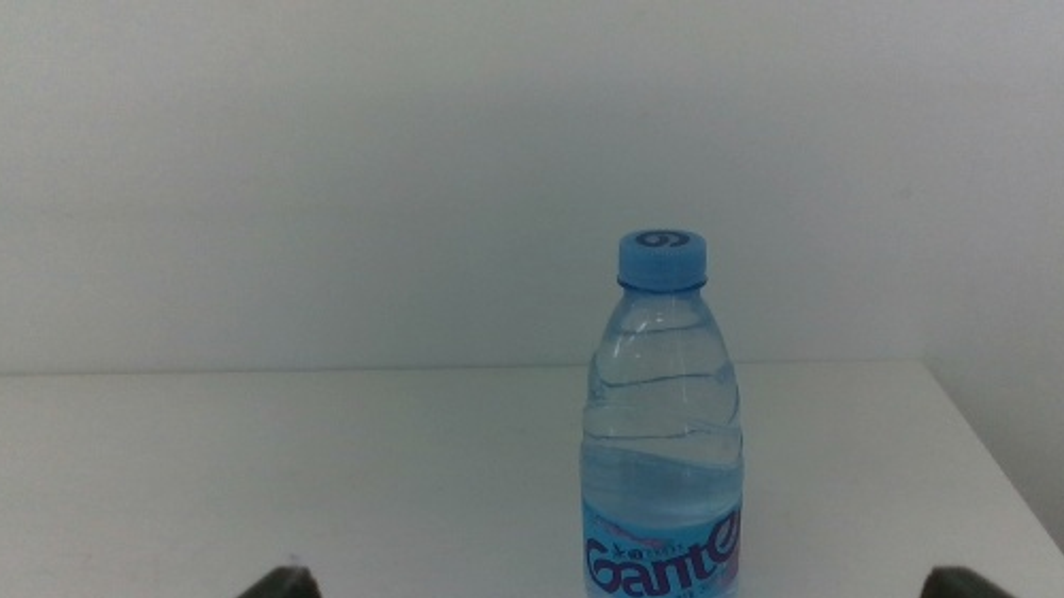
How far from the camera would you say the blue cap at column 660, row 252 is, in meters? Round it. 0.34 m
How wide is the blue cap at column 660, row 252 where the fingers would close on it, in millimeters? 30 mm
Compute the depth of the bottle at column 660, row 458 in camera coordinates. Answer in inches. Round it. 14 in
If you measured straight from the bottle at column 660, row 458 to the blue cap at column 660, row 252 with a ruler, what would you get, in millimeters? 77 mm
